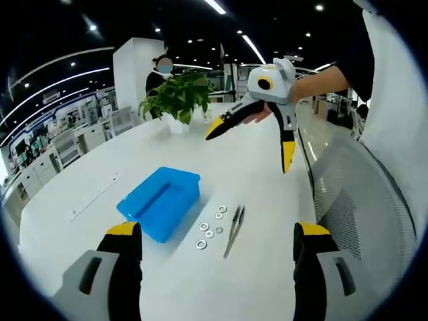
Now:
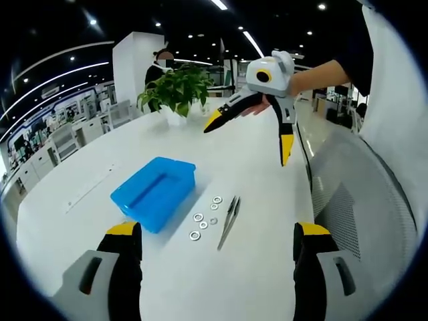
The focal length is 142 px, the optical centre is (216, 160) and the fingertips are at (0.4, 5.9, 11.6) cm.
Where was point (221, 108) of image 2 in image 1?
[223, 116]
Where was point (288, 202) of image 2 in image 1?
[291, 210]
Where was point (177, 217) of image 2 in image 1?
[183, 226]
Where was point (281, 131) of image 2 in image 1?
[283, 138]
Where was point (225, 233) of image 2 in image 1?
[231, 241]
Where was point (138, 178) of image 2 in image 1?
[143, 188]
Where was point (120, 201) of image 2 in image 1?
[126, 212]
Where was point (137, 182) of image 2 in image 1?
[142, 193]
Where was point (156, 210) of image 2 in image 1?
[161, 220]
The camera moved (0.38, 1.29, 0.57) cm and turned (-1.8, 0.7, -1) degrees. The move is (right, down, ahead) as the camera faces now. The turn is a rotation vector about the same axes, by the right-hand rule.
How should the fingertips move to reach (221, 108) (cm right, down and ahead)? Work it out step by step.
Same point in image 1: (223, 116)
Lens distortion: small
Corrected for the turn = (223, 116) rotated by (1.8, -0.7, 1) degrees = (222, 111)
Shift in y = 111 - 108 = 3 px, too small to triangulate
Depth by eye ≈ 26.0 cm
Right of the camera ≈ 1.0 cm
Down from the camera ≈ -10.1 cm
Offset = (right, down, depth) - fingertips = (1.0, -10.1, 26.0) - (0.4, 5.9, 11.6) = (0.6, -16.0, 14.4) cm
Would the fingertips close on that exact spot? no
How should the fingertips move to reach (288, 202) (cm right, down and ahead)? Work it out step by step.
Same point in image 1: (291, 210)
Lens distortion: too large to triangulate
Depth by eye ≈ 26.3 cm
Right of the camera ≈ 15.2 cm
Down from the camera ≈ 8.9 cm
Offset = (right, down, depth) - fingertips = (15.2, 8.9, 26.3) - (0.4, 5.9, 11.6) = (14.8, 3.0, 14.7) cm
Would the fingertips close on that exact spot? no
